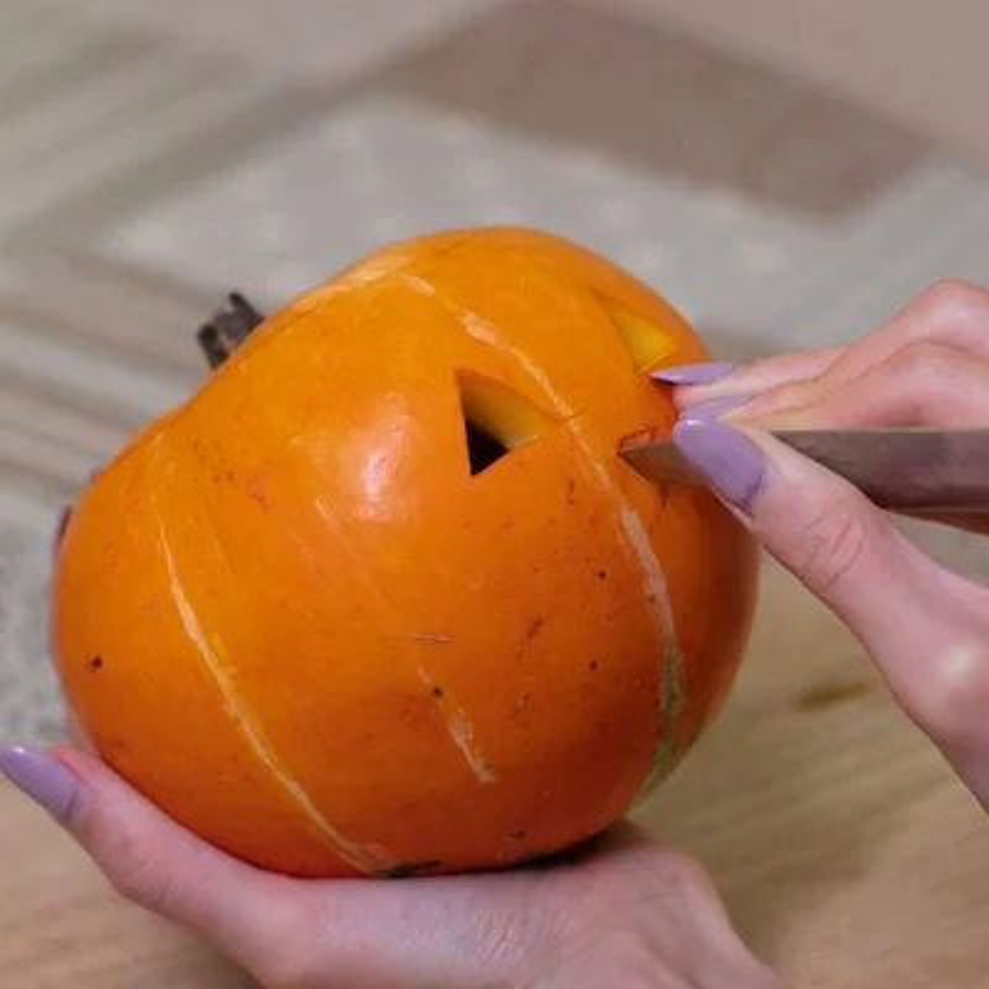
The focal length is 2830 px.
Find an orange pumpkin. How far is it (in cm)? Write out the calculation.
Position in the image: (406, 569)
Opposite edges: (114, 767), (703, 357)
Span in pixels = √((703 - 114)² + (767 - 357)²) = 718 px
Physical span ≈ 15.5 cm
Distance from the camera = focal length · physical span / span in pixels = 2830 · 15.5 / 718 = 61.1 cm
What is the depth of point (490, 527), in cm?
60.0
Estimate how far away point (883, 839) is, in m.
0.73
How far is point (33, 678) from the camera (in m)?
0.79
